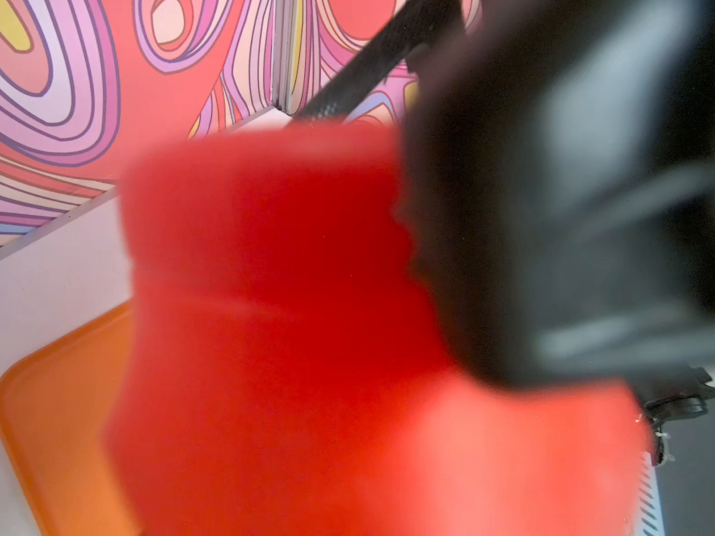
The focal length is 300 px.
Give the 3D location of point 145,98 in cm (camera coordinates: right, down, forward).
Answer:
(-34.3, -25.6, 45.8)

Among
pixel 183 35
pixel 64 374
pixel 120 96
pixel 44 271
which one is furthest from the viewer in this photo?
pixel 183 35

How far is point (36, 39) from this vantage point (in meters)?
0.318

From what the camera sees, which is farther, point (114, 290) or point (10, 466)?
point (114, 290)

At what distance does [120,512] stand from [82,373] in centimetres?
13.8

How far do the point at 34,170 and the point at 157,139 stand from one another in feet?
0.602

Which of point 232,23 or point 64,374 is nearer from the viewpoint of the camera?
point 64,374

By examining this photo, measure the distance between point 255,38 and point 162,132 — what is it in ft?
0.900

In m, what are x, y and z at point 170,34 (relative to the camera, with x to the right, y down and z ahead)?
(-0.295, -0.344, 0.449)

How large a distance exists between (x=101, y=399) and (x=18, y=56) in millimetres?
371

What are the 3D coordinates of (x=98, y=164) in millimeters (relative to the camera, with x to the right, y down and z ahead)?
(-404, -151, 440)

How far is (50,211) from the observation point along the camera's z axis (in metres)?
0.409

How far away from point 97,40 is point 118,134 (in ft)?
0.387

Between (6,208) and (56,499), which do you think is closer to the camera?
(56,499)

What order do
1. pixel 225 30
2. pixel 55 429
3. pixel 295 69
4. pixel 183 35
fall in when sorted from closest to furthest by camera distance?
pixel 55 429
pixel 183 35
pixel 225 30
pixel 295 69

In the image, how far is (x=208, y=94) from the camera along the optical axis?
564 mm

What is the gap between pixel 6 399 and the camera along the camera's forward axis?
0.275m

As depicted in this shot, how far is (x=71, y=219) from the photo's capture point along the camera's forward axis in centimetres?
41.2

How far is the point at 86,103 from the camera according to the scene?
0.390 meters

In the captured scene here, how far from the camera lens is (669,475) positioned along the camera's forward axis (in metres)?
0.425

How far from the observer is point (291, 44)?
665mm

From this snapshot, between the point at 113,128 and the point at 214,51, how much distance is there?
0.229 metres

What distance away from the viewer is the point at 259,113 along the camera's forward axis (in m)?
0.707
